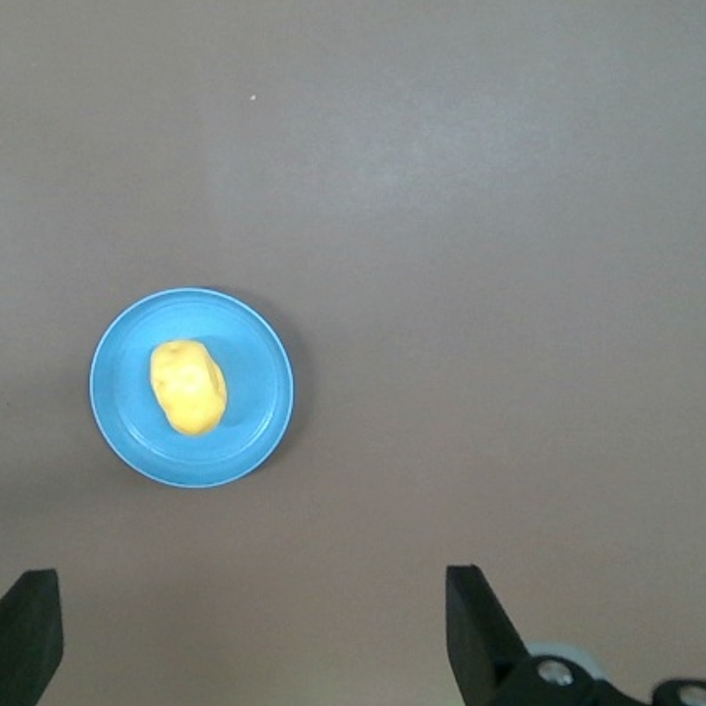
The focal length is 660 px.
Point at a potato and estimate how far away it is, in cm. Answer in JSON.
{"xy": [188, 390], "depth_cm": 58.9}
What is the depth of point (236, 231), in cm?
62.9
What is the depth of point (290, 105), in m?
0.610
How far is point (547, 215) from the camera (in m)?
0.618
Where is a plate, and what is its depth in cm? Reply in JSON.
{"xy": [259, 422], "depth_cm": 64.2}
